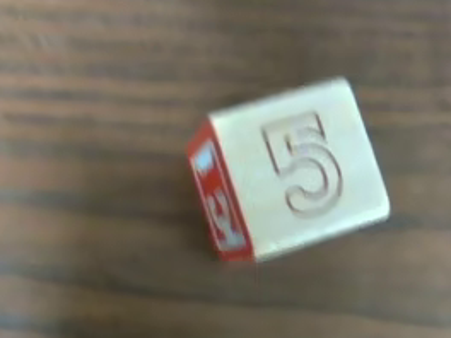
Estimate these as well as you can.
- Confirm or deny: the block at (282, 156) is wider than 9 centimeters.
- No.
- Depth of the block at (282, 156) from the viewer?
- About 10.8 centimeters.
